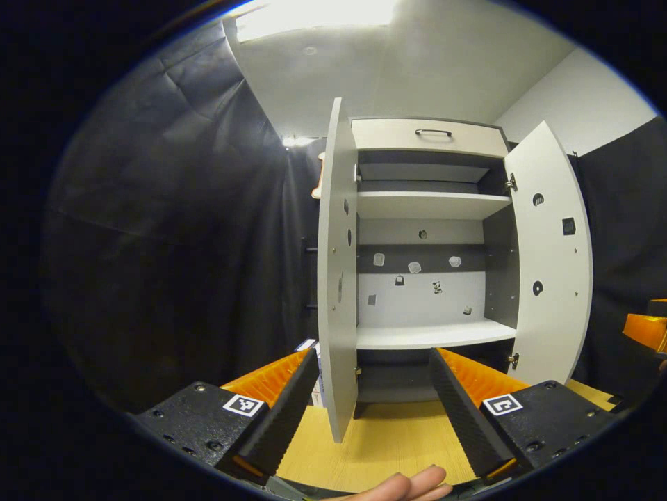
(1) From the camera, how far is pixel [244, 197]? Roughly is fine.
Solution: ~765 mm
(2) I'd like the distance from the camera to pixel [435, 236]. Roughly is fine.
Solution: ~772 mm
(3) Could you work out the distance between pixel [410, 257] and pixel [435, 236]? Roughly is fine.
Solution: ~136 mm
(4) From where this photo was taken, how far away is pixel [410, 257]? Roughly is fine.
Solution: ~797 mm
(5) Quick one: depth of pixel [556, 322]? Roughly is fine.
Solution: ~258 mm
